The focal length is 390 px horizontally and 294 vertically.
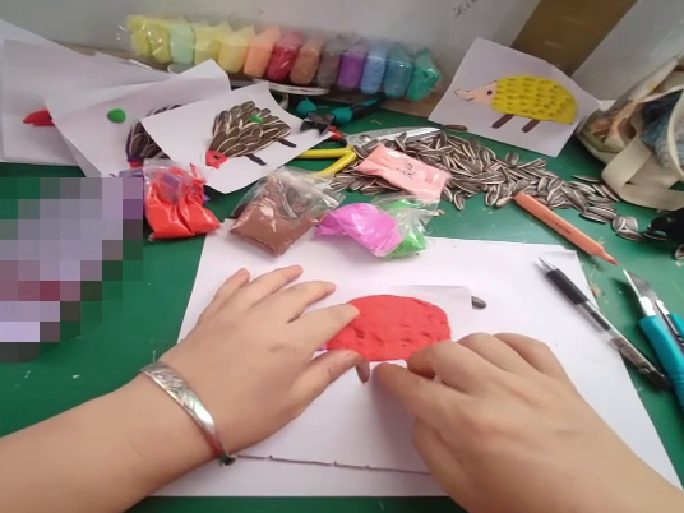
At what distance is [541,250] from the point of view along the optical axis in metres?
0.34

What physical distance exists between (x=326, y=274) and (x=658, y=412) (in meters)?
0.25

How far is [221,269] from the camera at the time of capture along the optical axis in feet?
0.92

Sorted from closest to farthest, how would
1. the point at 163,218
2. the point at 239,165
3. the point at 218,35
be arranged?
the point at 163,218
the point at 239,165
the point at 218,35

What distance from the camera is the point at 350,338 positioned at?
26.4 centimetres

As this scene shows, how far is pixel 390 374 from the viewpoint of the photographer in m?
0.24

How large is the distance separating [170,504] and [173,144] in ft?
1.01

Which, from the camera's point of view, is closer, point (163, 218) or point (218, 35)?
point (163, 218)

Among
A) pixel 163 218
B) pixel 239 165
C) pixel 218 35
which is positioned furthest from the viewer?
pixel 218 35

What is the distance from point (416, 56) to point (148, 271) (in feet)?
1.29

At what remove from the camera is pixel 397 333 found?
0.27 metres

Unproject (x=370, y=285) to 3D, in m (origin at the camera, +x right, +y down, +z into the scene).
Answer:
(0.020, 0.028, 0.290)

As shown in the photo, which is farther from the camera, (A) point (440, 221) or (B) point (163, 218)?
(A) point (440, 221)

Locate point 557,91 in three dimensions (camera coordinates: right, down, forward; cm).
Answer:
(21.9, -22.3, 40.3)

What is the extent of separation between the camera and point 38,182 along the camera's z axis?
1.020 ft

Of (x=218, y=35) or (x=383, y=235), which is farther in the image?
(x=218, y=35)

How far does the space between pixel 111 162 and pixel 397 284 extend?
25.8 centimetres

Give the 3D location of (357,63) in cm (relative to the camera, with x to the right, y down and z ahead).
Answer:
(1.6, -26.0, 39.1)

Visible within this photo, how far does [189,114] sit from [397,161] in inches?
7.44

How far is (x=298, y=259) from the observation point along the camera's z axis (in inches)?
11.57

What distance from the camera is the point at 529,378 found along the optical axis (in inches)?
7.67

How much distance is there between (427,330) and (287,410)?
0.394 feet

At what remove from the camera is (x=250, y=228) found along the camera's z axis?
11.22 inches
